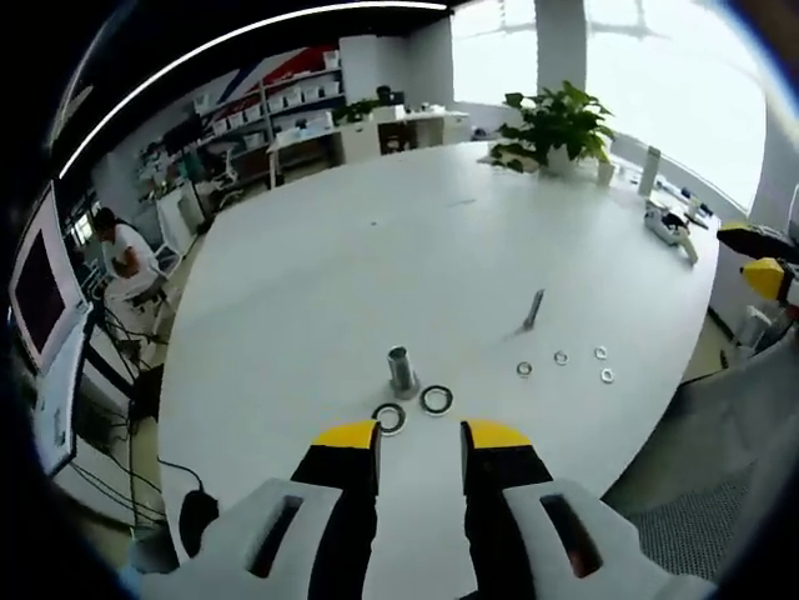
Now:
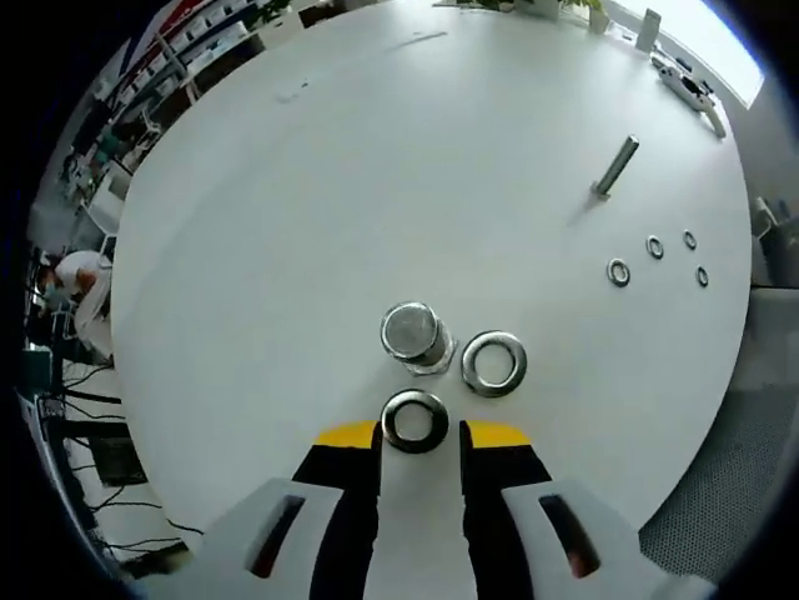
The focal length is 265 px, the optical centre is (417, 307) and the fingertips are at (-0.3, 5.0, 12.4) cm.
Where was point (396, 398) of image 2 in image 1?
[382, 406]
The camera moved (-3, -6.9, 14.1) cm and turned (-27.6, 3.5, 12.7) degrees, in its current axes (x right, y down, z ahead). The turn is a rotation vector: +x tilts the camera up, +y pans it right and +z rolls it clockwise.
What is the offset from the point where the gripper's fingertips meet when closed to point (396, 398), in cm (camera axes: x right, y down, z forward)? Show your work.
Match in image 1: (382, 406)
Lens distortion: small
Corrected for the turn = (382, 406) rotated by (27.6, -3.5, -12.7) degrees = (376, 282)
Parallax in y = 282 - 398 = -116 px
Pixels from centre = 282 - 307 = -25 px
Depth = (focal length × move down - pixels from centre × move ahead) / parallax = (265 × (-6.9) - (-25) × 14.1) / (-116) = (-1828.5 - (-352.5)) / (-116) = -1476 / (-116) = 12.7 cm
Right of the camera ≈ -1.1 cm
Down from the camera ≈ 4.6 cm
From the fingertips = (right, down, depth) - fingertips = (-1.1, 4.6, 12.7) - (-0.3, 5.0, 12.4) = (-0.8, -0.4, 0.3) cm
Between the fingers? yes
